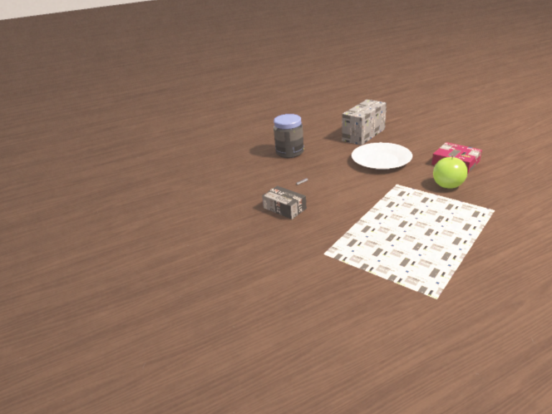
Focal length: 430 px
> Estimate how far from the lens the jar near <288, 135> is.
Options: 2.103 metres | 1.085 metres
1.085 metres
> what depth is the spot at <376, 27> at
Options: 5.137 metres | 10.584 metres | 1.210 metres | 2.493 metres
2.493 metres
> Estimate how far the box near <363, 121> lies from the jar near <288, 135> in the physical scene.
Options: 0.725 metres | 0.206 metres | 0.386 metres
0.206 metres
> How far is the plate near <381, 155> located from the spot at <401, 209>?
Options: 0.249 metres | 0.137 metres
0.249 metres
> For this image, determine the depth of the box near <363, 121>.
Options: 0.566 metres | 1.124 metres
1.124 metres
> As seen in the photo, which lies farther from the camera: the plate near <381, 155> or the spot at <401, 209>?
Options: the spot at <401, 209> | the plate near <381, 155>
the plate near <381, 155>
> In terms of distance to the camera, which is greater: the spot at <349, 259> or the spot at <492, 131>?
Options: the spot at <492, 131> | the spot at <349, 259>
the spot at <492, 131>
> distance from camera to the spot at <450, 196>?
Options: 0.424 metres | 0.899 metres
0.899 metres
